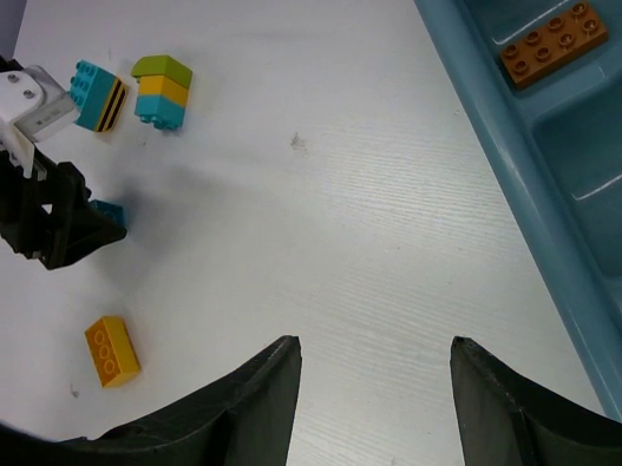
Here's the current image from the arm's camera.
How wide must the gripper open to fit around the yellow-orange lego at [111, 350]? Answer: 1.5 inches
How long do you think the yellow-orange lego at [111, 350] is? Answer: 2.6 inches
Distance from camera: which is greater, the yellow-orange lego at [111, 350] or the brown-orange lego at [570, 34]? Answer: The yellow-orange lego
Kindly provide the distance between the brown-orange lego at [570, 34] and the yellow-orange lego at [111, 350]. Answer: 18.4 inches
